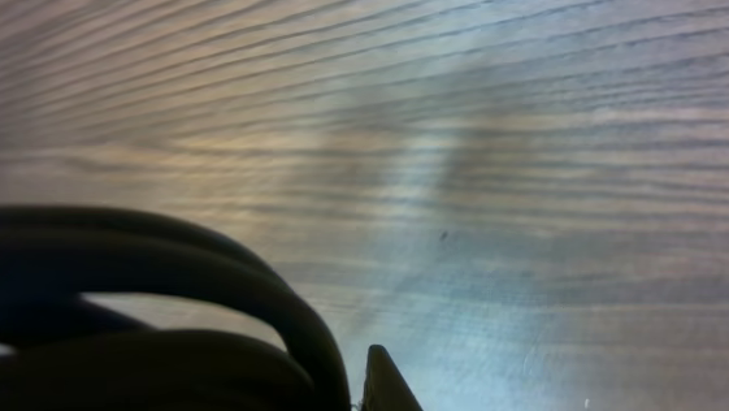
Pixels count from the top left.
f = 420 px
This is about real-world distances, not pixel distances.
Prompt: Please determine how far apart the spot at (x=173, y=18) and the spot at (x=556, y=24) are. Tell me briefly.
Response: 0.184 meters

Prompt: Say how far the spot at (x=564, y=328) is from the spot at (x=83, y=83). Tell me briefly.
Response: They're about 0.293 meters apart.

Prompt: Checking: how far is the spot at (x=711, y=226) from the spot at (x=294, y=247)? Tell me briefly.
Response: About 0.191 meters.

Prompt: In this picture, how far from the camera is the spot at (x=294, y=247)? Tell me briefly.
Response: I'd say 0.231 meters.

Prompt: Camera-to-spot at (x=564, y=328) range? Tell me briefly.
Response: The camera is 0.204 meters from the spot at (x=564, y=328).

